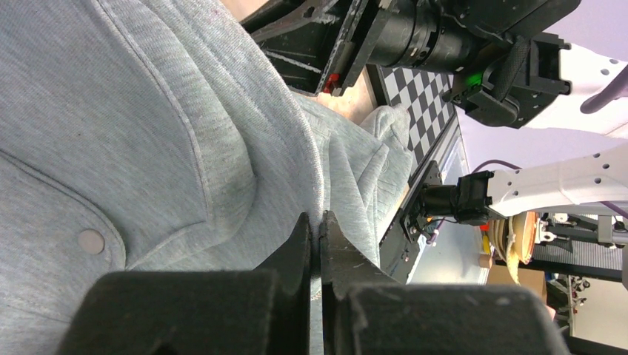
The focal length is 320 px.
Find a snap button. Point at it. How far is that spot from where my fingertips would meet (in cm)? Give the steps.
Where the fingertips would meet: at (319, 219), depth ~ 14.9 cm
Snap button: at (90, 238), depth ~ 19.9 cm
Forward = object depth - fingertip depth = 19.9 - 14.9 = 5.0 cm
Right of the fingertips ~ -14.4 cm
Down from the fingertips ~ 1.9 cm
Distance = sqrt(forward**2 + right**2 + down**2) = sqrt(5.0**2 + (-14.4)**2 + 1.9**2) = 15.4 cm
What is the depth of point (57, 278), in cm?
19.2
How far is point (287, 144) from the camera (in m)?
0.137
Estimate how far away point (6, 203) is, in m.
0.174
